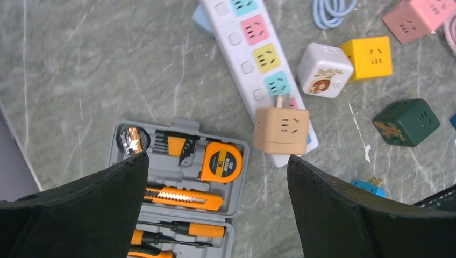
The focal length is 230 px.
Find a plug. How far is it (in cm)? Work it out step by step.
Location: (280, 133)
Edges: (254, 122), (308, 125)
Apparent size = sqrt((308 - 254)^2 + (125 - 122)^2) = 54 px
Actual size ≈ 7.0 cm
Depth = focal length * actual size / apparent size = 230 * 7.0 / 54 = 29.8 cm
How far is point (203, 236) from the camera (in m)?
0.352
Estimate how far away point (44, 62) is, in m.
0.340
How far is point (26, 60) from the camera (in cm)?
33.7
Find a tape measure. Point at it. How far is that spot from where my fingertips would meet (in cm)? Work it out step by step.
Where the fingertips would meet: at (217, 157), depth ≈ 14.9 cm
Tape measure: at (222, 165), depth ≈ 34.7 cm
Forward = object depth - fingertip depth = 34.7 - 14.9 = 19.8 cm
Right of the fingertips ≈ -0.1 cm
Down from the fingertips ≈ 3.5 cm
Distance = sqrt(forward^2 + right^2 + down^2) = sqrt(19.8^2 + (-0.1)^2 + 3.5^2) = 20.1 cm
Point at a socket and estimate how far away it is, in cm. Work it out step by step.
Location: (255, 31)
Edges: (250, 18), (260, 41)
Apparent size = sqrt((260 - 250)^2 + (41 - 18)^2) = 25 px
Actual size ≈ 3.4 cm
Depth = focal length * actual size / apparent size = 230 * 3.4 / 25 = 31.3 cm
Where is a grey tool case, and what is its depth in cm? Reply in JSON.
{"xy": [171, 174], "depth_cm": 35.4}
